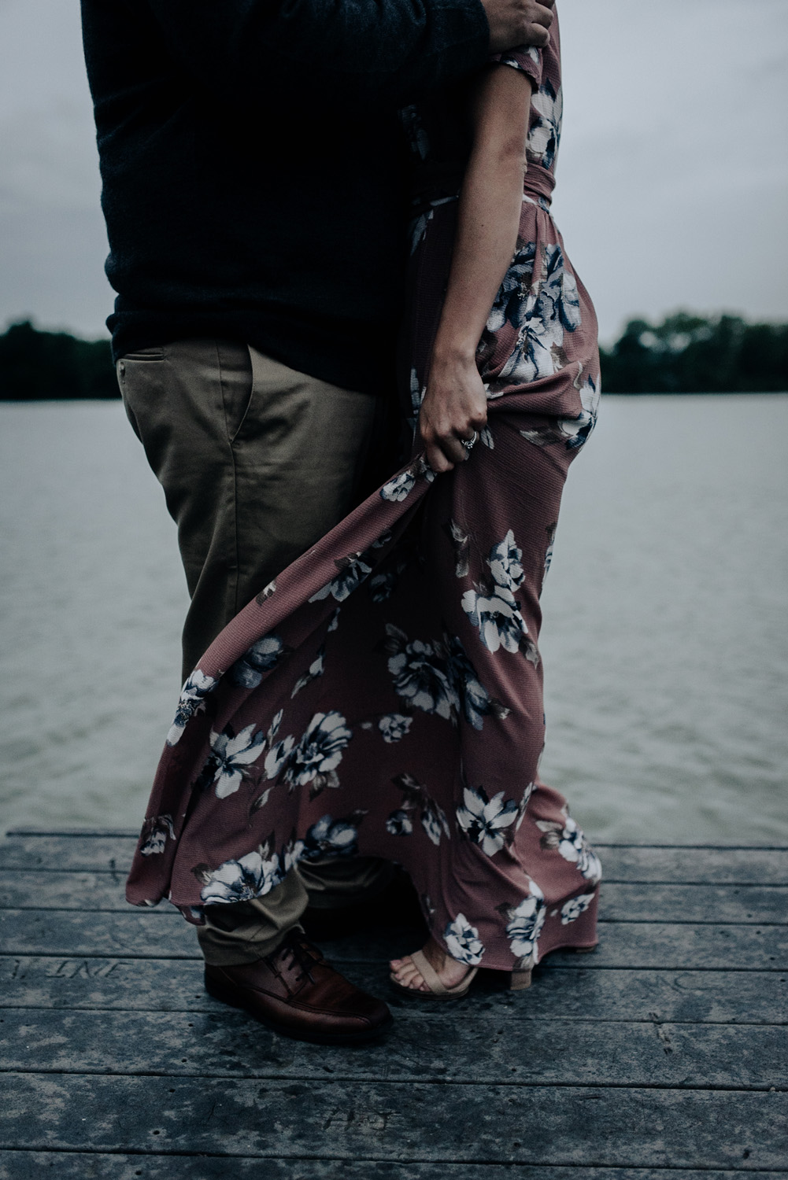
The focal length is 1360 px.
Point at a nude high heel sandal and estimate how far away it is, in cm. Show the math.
Location: (434, 981)
Endpoints: (391, 972), (469, 988)
Size in pixels = √((469 - 391)² + (988 - 972)²) = 80 px
True size ≈ 12.5 cm
Distance from the camera = focal length × true size / size in pixels = 1360 × 12.5 / 80 = 212.5 cm
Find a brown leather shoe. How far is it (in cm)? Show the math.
Location: (300, 995)
Endpoints: (205, 967), (390, 1023)
Size in pixels = √((390 - 205)² + (1023 - 967)²) = 193 px
True size ≈ 29.3 cm
Distance from the camera = focal length × true size / size in pixels = 1360 × 29.3 / 193 = 206.5 cm
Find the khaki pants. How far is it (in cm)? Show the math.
Location: (249, 529)
Endpoints: (240, 344), (273, 949)
Size in pixels = √((273 - 240)² + (949 - 344)²) = 606 px
True size ≈ 87.9 cm
Distance from the camera = focal length × true size / size in pixels = 1360 × 87.9 / 606 = 197.3 cm
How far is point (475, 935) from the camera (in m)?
2.129
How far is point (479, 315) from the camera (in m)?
1.921
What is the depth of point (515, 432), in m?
1.973
